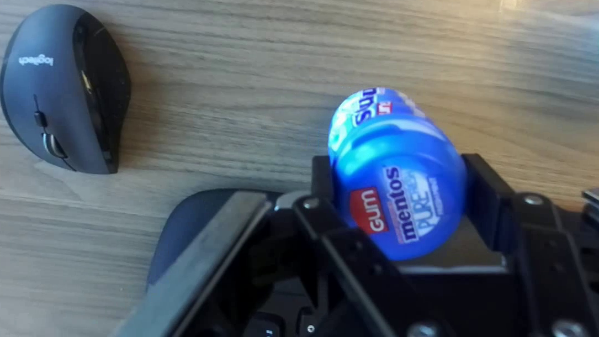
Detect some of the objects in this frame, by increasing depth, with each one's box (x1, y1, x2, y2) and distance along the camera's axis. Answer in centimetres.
- black keyboard: [243, 279, 318, 337], 26.7 cm
- black computer mouse: [147, 188, 282, 288], 26.8 cm

